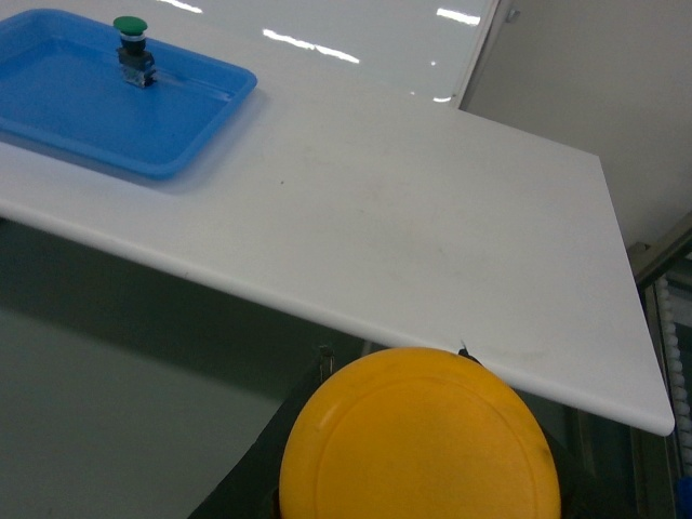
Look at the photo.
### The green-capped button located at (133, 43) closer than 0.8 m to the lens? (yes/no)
Yes

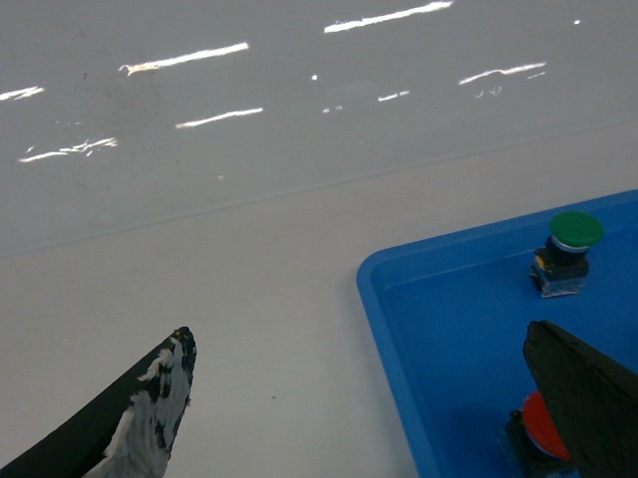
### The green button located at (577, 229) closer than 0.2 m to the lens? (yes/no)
No

